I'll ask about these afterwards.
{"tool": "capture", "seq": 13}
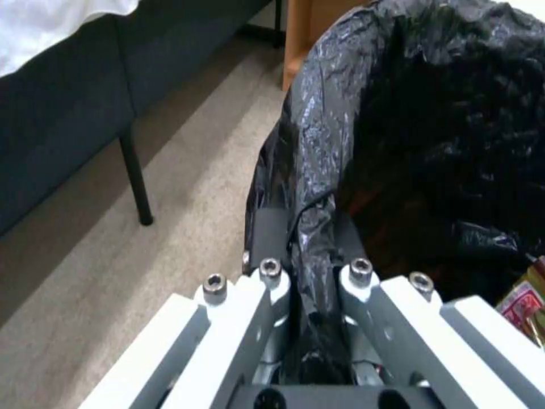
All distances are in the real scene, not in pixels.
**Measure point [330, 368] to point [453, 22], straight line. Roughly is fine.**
15 cm

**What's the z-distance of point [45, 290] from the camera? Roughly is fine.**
49 cm

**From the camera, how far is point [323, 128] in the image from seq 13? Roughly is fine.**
11 cm

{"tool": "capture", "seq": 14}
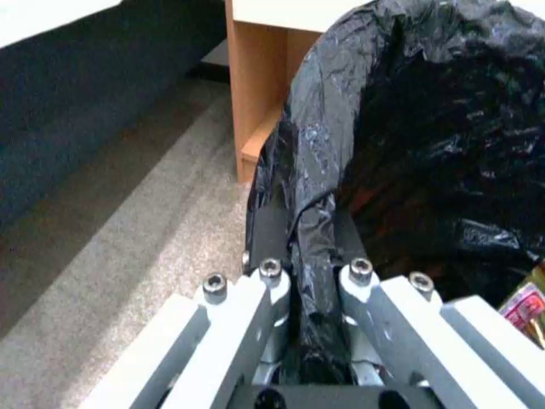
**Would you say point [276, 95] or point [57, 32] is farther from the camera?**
Point [276, 95]

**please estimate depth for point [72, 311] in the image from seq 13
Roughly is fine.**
47 cm

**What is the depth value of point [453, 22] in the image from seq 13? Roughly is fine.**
15 cm

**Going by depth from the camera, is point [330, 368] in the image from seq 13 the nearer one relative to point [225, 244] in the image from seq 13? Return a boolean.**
True

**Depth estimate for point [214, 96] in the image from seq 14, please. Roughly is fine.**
92 cm

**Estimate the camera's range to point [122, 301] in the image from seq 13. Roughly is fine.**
49 cm

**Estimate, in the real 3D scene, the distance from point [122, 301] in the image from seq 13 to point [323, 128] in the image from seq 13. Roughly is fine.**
50 cm

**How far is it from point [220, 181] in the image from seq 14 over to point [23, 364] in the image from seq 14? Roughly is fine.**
42 cm

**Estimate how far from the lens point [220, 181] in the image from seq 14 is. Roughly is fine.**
66 cm

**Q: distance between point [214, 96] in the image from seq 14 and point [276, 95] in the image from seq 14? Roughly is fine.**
27 cm

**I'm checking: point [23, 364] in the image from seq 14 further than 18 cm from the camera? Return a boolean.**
True

